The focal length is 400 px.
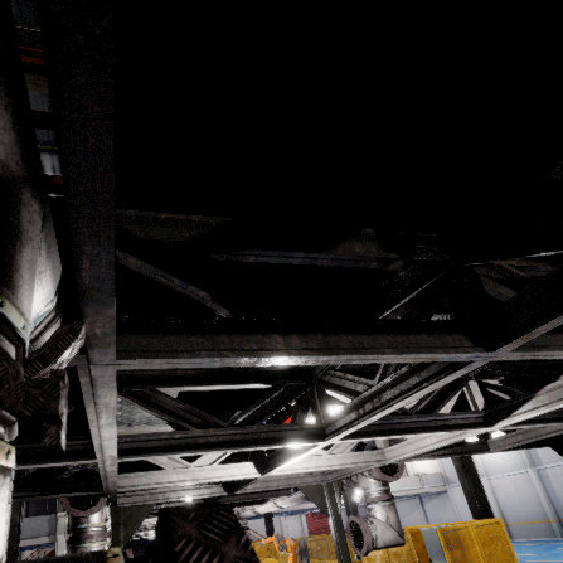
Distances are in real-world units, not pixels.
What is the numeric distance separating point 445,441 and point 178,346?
178 inches

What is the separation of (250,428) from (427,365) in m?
1.69

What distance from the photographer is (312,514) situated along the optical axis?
38.8 metres

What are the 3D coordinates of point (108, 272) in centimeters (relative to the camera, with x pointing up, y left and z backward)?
(2, 47, -106)

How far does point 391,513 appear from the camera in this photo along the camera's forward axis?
6.43m

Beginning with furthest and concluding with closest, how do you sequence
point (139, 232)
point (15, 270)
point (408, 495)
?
point (408, 495), point (139, 232), point (15, 270)

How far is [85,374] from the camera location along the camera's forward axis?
157cm

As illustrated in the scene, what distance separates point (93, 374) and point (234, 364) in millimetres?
606

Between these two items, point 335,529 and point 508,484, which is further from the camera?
point 508,484

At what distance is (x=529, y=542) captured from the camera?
25.6m

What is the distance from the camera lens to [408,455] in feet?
18.4

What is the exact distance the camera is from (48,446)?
0.62 m

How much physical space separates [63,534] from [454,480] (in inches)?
1136

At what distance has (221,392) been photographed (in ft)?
14.6

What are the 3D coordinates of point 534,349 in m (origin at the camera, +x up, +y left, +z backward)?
(-0.39, -1.38, -2.37)

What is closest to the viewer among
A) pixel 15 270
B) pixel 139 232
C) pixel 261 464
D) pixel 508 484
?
pixel 15 270

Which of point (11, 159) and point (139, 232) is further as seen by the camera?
point (139, 232)

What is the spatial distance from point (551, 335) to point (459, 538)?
9.70m

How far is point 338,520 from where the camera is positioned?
280 inches

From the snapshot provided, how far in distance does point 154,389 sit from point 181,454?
2.04 ft

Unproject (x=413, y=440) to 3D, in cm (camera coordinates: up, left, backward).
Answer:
(-220, -179, -555)

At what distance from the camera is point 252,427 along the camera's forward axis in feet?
11.7

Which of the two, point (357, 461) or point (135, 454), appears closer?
point (135, 454)
